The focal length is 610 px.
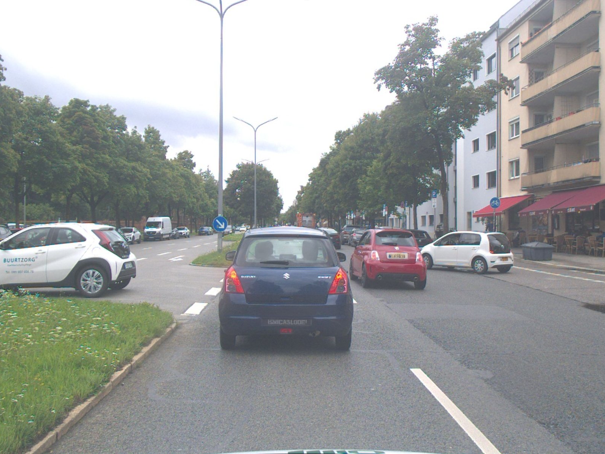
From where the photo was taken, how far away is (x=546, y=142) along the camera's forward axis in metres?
37.9

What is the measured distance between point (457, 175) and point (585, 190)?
25.3 meters

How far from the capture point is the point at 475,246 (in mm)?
21878

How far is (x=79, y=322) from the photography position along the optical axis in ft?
24.7

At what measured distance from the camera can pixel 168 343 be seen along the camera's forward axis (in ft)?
26.0

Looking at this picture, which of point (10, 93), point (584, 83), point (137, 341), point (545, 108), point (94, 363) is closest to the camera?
point (94, 363)

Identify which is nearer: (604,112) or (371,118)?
(604,112)

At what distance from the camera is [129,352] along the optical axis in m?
6.46

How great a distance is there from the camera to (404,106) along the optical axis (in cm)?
3259

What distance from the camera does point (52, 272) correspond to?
12712 millimetres

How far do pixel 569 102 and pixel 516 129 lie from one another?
7.14m

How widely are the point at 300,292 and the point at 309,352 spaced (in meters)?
0.68

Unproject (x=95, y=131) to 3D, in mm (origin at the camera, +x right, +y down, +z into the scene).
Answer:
(-15909, -6983, 46834)

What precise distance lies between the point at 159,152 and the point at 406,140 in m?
49.7

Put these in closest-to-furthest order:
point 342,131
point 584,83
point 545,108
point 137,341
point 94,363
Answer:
point 94,363
point 137,341
point 584,83
point 545,108
point 342,131

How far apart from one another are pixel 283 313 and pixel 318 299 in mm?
434

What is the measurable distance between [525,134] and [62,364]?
129 feet

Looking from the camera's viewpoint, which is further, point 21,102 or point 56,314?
point 21,102

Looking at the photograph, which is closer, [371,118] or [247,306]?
[247,306]

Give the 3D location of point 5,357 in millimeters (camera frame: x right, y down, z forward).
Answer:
(-2746, 1152, 5658)

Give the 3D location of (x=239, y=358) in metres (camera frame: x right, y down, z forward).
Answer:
(-0.72, 1.42, 6.97)

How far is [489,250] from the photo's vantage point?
21.5 m

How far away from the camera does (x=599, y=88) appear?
104 ft
